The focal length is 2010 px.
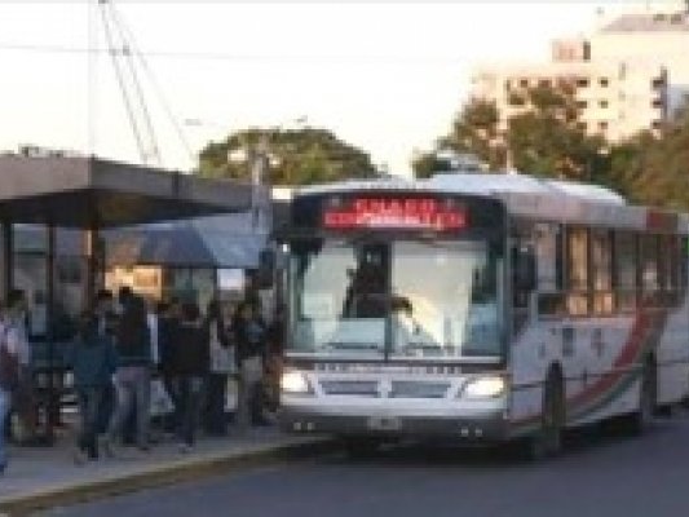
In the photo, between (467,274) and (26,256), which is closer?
(467,274)

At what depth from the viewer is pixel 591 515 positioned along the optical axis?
16.7 meters

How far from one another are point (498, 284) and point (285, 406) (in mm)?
2599

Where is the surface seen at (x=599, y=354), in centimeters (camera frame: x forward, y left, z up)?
(2482, -314, -119)

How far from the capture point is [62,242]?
1225 inches

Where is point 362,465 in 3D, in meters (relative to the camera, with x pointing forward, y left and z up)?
(21.97, -0.20, -2.27)

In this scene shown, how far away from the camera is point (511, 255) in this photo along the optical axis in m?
21.3

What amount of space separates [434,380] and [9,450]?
4613 mm

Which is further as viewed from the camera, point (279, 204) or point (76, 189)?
point (279, 204)

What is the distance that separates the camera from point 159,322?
2235 centimetres

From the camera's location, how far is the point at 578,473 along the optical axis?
835 inches

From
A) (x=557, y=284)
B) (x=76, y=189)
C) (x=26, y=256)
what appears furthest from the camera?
(x=26, y=256)

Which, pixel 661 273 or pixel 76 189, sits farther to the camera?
pixel 661 273

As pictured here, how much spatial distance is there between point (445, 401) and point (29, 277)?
29.3 ft

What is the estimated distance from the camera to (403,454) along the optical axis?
2377 cm

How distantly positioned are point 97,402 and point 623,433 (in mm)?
10418

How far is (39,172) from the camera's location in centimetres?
1946

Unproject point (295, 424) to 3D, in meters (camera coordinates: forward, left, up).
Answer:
(21.30, 0.52, -1.76)

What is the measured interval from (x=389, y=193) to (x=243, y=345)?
3.64 meters

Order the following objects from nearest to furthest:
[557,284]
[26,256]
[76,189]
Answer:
[76,189] < [557,284] < [26,256]

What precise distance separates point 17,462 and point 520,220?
595 cm

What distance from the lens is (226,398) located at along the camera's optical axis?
2640 centimetres

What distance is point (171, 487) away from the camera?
19291 millimetres
